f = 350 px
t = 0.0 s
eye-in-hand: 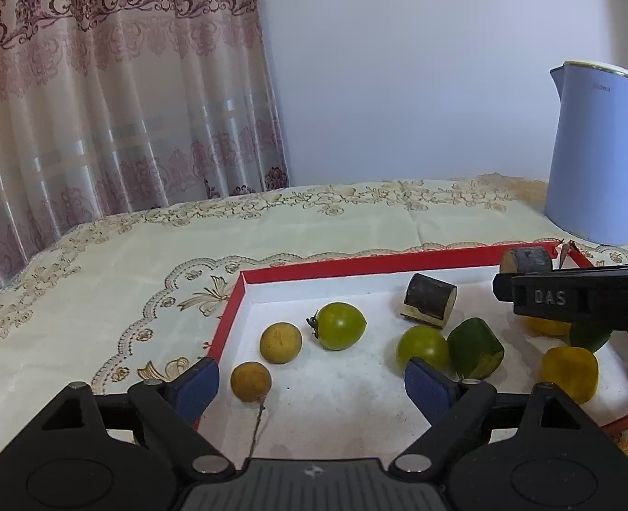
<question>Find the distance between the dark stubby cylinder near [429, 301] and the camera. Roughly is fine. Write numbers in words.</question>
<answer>twenty-four centimetres</answer>
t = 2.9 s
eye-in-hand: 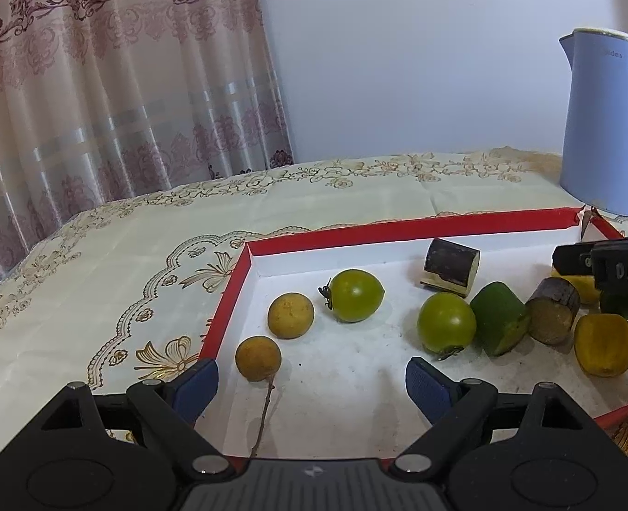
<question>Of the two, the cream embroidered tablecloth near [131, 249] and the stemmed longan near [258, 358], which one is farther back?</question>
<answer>the cream embroidered tablecloth</answer>
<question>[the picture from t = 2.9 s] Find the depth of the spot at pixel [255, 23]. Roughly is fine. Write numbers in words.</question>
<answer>one hundred five centimetres</answer>
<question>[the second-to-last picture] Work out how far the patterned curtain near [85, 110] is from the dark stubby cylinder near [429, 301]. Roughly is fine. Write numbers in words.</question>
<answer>ninety-two centimetres</answer>
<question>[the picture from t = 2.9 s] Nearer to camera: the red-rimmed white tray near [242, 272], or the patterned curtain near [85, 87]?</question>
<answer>the red-rimmed white tray</answer>
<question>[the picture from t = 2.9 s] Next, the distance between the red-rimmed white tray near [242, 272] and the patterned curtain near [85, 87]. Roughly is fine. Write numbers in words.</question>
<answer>eighty-two centimetres</answer>
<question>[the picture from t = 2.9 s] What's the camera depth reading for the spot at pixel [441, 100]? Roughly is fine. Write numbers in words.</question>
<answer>one hundred centimetres</answer>
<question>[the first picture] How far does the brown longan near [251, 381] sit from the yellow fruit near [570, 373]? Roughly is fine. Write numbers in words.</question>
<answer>twenty-one centimetres</answer>
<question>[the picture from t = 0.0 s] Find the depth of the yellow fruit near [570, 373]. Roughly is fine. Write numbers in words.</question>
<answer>seventeen centimetres</answer>
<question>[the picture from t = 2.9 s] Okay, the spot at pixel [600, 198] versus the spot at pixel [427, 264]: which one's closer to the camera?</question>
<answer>the spot at pixel [427, 264]</answer>
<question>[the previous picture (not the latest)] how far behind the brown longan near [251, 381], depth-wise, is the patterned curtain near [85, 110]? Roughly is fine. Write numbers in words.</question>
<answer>forty-nine centimetres</answer>
